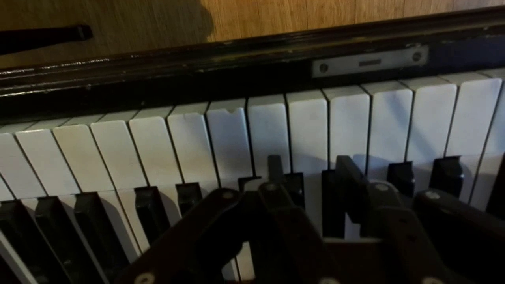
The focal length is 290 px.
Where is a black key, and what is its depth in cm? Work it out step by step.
Location: (151, 213)
Opposite edges: (139, 217), (164, 208)
Size in the image = √((164 − 139)² + (217 − 208)²) = 27 px
Physical size ≈ 1.7 cm
Distance = focal length × physical size ÷ size in the image = 290 × 1.7 ÷ 27 = 18.3 cm
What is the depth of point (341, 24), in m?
0.863
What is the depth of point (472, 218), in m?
0.103
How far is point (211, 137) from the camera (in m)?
0.178
